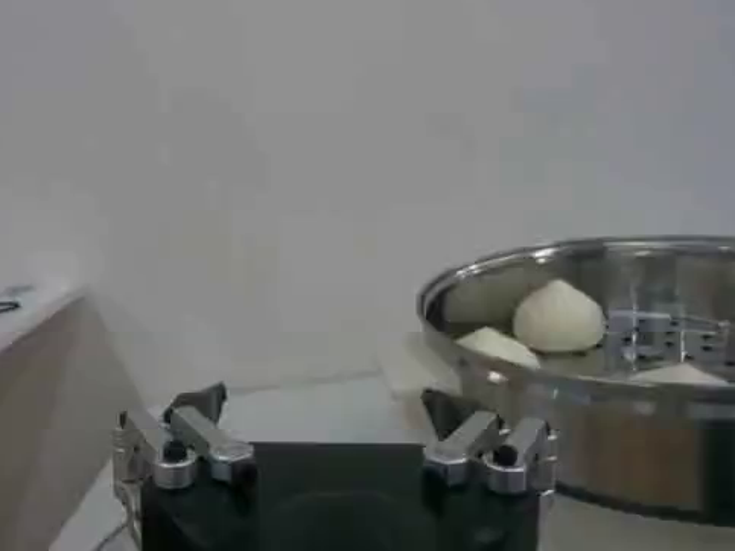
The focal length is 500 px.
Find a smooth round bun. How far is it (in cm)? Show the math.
Location: (559, 318)
Edges: (558, 280), (558, 352)
Size in the image = 352 - 280 = 72 px
Physical size ~ 6.4 cm
Distance from the camera = focal length * physical size / size in the image = 500 * 6.4 / 72 = 44.4 cm
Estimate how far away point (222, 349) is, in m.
0.797
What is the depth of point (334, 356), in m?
0.783
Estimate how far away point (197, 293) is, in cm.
77.4
